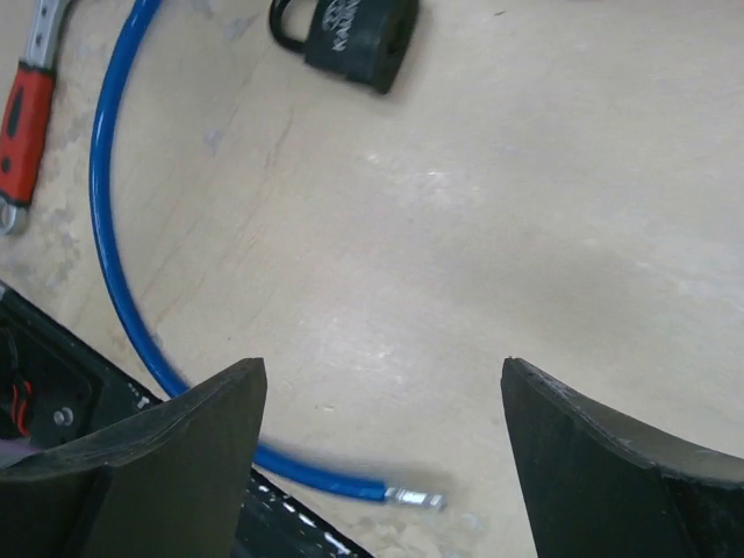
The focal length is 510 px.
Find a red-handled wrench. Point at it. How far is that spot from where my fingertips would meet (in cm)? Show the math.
Where the fingertips would meet: pixel (380, 375), depth ~ 14.8 cm
Red-handled wrench: pixel (30, 99), depth ~ 37.2 cm
Forward = object depth - fingertip depth = 37.2 - 14.8 = 22.4 cm
Right of the fingertips ~ -26.4 cm
Down from the fingertips ~ -16.5 cm
Distance = sqrt(forward**2 + right**2 + down**2) = sqrt(22.4**2 + (-26.4)**2 + (-16.5)**2) = 38.4 cm
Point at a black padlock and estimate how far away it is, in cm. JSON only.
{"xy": [358, 37], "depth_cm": 25.8}
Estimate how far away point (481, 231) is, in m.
0.263
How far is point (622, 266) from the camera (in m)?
0.239
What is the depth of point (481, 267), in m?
0.264
